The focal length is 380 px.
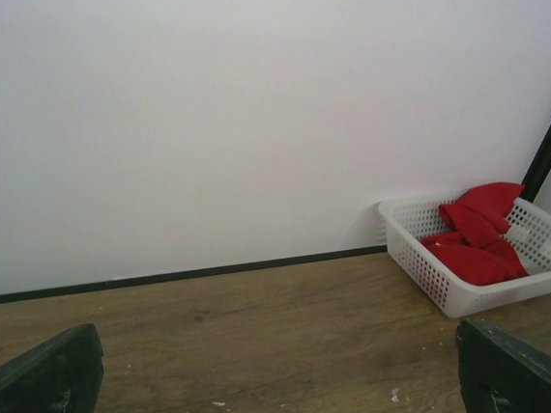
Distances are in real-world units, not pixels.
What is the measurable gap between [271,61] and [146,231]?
0.341 meters

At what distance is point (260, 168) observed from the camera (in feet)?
2.108

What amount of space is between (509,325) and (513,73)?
459mm

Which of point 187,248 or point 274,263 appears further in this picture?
point 274,263

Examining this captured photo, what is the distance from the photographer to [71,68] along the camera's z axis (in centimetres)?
47.8

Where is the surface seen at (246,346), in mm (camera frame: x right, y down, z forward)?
(-42, 205, 551)

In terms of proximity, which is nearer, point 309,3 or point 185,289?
point 309,3

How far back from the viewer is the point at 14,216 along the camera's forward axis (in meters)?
0.555

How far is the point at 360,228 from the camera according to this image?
2.593 ft

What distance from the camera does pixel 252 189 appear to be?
659mm

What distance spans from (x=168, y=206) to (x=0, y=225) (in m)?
0.243

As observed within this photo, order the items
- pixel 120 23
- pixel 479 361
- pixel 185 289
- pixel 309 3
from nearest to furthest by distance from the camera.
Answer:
pixel 479 361
pixel 120 23
pixel 309 3
pixel 185 289

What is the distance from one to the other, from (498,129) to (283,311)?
57.1 centimetres

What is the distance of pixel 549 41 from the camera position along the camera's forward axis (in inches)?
27.18

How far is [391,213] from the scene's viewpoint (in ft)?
2.472

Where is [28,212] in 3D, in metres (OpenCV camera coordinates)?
(-0.368, 0.009, 0.559)

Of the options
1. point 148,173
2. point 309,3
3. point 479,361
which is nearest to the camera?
point 479,361

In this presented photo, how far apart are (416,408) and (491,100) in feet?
1.873

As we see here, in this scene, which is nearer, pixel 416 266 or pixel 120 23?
pixel 120 23

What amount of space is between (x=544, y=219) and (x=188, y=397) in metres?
0.751

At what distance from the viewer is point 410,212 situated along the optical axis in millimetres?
776

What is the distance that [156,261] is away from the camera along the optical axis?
2.216ft

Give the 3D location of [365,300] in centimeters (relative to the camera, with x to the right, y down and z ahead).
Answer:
(15.7, 16.4, 65.7)
